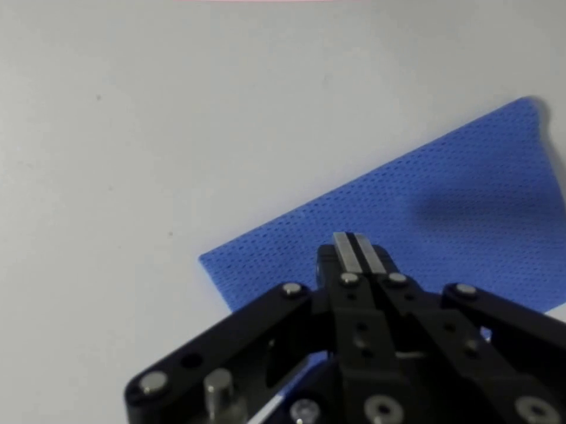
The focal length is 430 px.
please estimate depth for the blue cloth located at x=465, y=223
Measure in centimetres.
24.1 centimetres.
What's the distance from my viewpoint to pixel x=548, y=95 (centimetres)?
23.7 centimetres.
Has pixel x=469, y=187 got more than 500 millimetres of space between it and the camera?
Nope.
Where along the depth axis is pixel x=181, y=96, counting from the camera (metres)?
0.207 metres.
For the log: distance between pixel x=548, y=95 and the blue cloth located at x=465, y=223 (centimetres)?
8.2 centimetres.
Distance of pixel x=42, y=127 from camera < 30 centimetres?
Yep.
